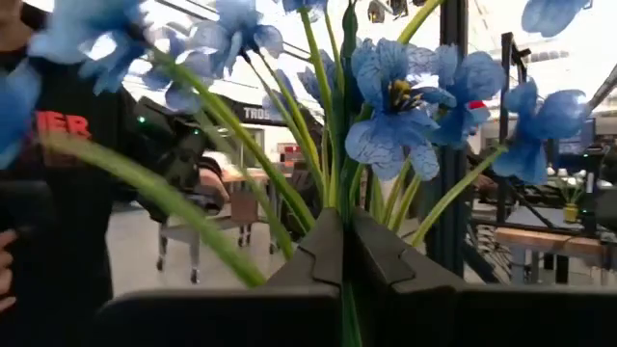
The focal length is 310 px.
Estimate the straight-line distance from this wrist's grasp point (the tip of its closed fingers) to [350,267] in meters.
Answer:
0.023

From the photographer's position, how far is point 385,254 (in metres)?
0.071

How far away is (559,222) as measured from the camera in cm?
164.4

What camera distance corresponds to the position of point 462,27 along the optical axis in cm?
49.4

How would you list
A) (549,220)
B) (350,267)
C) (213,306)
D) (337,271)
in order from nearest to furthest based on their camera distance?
(213,306), (337,271), (350,267), (549,220)

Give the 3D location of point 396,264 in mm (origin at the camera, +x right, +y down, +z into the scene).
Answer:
(19, 20, 66)

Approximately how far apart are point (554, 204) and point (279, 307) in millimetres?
2424

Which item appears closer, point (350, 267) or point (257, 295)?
point (257, 295)

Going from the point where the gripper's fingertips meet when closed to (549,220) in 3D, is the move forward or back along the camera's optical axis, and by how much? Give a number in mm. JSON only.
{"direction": "forward", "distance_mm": 1561}

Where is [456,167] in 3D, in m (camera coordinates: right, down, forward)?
(0.241, -0.005, 0.506)

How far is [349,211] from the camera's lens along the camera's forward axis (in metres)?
0.105

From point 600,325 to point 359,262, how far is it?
0.158 feet

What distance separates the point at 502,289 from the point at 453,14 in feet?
1.880

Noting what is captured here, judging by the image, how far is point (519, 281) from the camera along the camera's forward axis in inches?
62.60

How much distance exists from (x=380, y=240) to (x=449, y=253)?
1.638 ft

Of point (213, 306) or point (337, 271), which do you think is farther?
point (337, 271)

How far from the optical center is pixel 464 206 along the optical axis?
1.656 ft

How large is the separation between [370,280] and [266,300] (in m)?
0.040

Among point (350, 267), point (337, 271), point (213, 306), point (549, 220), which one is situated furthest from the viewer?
point (549, 220)

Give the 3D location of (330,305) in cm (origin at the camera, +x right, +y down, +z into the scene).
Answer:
(0.2, 1.5, 3.4)

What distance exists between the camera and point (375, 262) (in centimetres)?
6.7

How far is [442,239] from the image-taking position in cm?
51.7

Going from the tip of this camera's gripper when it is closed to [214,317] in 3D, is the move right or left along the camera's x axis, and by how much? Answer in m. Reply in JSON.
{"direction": "left", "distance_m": 0.021}

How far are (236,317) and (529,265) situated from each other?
1.994 meters

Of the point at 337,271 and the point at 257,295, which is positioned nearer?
the point at 257,295

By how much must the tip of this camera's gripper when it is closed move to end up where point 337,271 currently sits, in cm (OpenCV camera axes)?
(-0.5, 0.2, -4.6)

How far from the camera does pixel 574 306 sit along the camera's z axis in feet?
0.111
